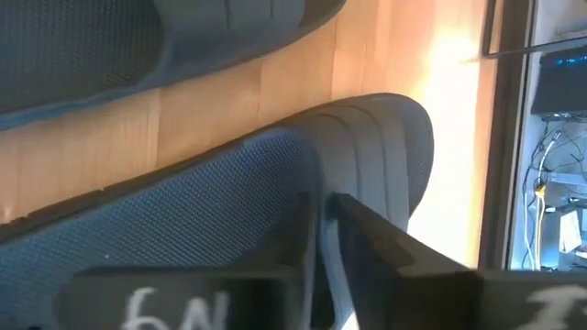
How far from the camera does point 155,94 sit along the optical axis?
0.130 m

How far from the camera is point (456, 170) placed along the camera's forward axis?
10.11 inches

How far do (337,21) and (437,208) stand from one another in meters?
0.168

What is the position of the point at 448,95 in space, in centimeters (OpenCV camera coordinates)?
(12.9, -5.7, 24.4)

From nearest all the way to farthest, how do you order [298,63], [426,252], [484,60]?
[426,252] → [298,63] → [484,60]

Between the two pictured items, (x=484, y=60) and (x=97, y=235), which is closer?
(x=97, y=235)

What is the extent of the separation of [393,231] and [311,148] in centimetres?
5.6

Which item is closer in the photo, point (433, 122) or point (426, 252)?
point (426, 252)

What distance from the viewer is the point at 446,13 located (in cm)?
23.5

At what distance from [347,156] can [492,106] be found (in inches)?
9.01

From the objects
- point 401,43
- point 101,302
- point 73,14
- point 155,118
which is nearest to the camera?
point 101,302

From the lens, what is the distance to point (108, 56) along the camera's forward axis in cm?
9.6

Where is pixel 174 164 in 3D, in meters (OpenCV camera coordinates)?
(-0.053, 0.000, 0.134)

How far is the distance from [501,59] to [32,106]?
0.345 m

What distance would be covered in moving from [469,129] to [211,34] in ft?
0.816

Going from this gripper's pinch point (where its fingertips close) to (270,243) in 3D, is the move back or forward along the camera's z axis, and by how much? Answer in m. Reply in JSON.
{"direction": "back", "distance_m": 0.041}

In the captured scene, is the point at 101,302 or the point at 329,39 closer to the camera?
the point at 101,302

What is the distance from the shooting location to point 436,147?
239mm

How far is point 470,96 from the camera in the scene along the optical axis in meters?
0.260

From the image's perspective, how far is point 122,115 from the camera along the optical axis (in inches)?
4.89

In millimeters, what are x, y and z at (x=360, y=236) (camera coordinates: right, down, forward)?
(19, 19, 81)

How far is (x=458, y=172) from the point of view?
0.259 m

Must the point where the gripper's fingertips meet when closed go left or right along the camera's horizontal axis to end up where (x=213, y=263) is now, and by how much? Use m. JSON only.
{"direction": "left", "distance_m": 0.044}

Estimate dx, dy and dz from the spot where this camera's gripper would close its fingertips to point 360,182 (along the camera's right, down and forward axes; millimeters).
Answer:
(20, -11, 24)

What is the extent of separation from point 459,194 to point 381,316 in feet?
0.754

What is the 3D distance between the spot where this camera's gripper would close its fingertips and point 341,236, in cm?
1.4

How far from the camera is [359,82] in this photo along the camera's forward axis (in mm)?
192
